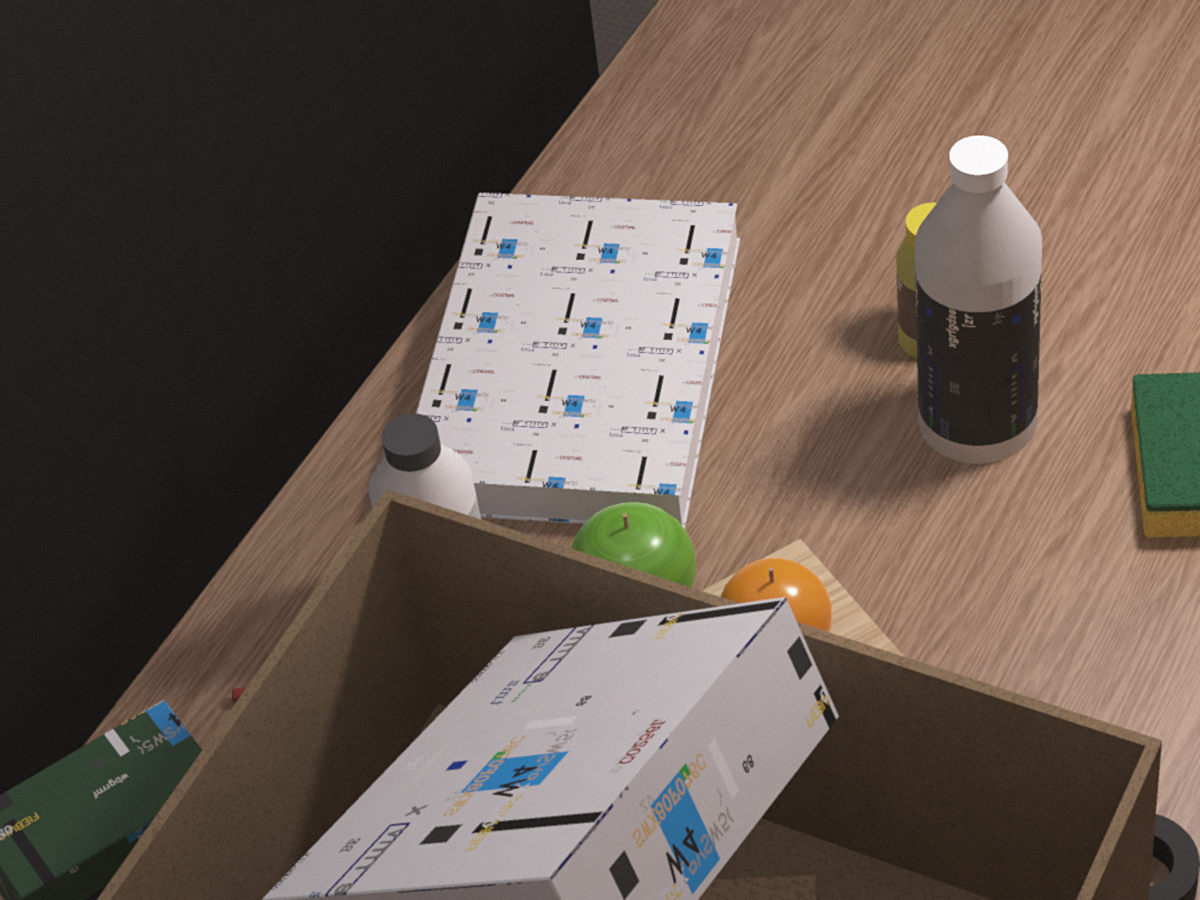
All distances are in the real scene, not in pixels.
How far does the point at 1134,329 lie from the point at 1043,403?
80 millimetres

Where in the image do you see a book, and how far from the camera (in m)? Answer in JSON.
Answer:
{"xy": [582, 351], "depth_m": 1.634}

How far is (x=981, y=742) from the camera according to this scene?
1.293m

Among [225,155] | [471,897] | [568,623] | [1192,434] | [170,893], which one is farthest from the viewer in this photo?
[225,155]

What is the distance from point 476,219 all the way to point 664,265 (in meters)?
0.127

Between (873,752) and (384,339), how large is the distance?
966 mm

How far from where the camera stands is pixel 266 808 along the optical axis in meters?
1.350

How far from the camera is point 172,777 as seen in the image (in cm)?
139.9

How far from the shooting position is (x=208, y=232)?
194.6 cm

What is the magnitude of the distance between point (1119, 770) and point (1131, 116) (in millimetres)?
631

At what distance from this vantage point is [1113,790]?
1.271 metres

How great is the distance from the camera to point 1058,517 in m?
1.553

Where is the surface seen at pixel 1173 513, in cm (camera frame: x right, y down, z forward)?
(31.2, 3.5, 151.9)

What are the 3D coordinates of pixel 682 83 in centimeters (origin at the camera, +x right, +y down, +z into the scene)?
(5.4, -24.1, 183.3)

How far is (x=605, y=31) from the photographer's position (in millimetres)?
3099

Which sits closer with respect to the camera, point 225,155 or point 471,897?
point 471,897

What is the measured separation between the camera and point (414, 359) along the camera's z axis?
66.36 inches

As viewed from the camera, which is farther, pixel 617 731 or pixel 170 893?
pixel 170 893
